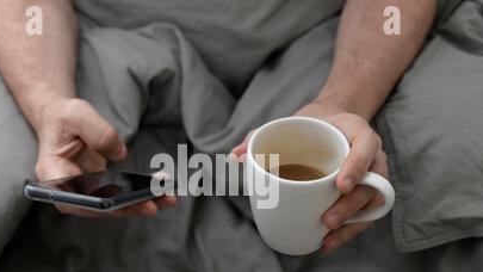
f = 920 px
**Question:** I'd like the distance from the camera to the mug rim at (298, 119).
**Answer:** 77.1 centimetres.

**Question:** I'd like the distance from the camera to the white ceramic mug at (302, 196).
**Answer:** 72.3 centimetres.

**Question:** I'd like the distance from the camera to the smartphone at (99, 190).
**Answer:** 75.7 centimetres.

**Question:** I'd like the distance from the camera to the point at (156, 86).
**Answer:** 90.3 centimetres.

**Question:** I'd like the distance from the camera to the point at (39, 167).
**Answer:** 79.6 centimetres.

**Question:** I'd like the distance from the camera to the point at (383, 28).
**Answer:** 90.8 centimetres.

